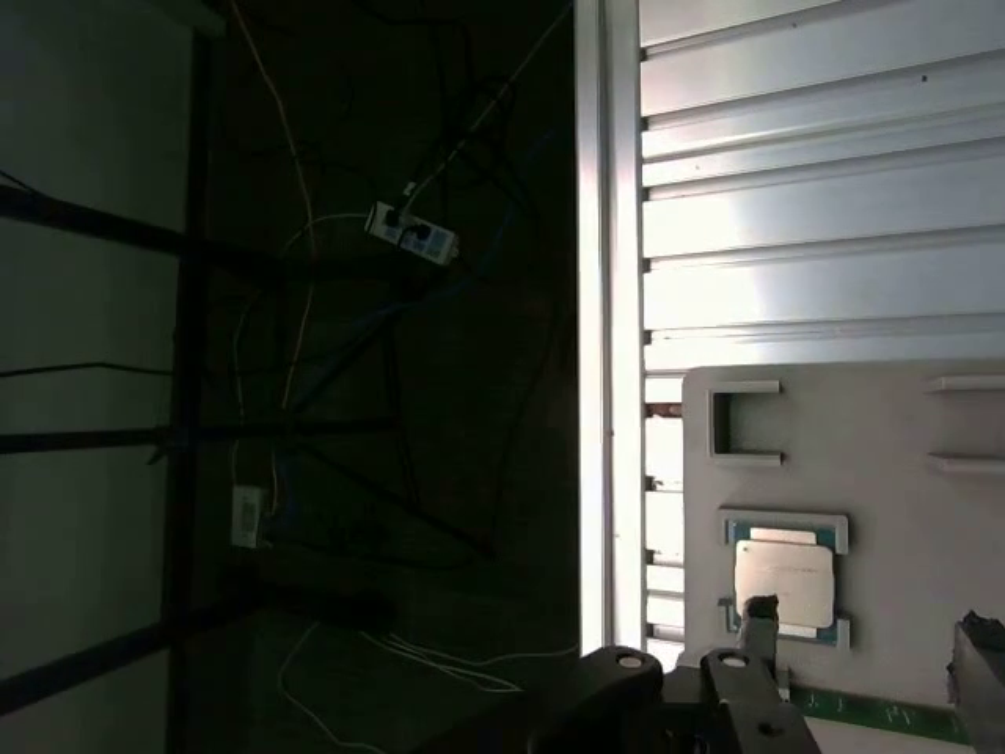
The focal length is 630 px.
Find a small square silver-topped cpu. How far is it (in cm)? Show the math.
Pixel: (793, 572)
Opposite edges: (781, 623), (787, 541)
Apparent span = √((787 - 781)² + (623 - 541)²) = 82 px
True span ≈ 3.3 cm
Distance = focal length · true span / apparent span = 630 · 3.3 / 82 = 25.4 cm
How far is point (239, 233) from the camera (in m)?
1.441
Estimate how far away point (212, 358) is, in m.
1.467
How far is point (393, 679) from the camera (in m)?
1.246
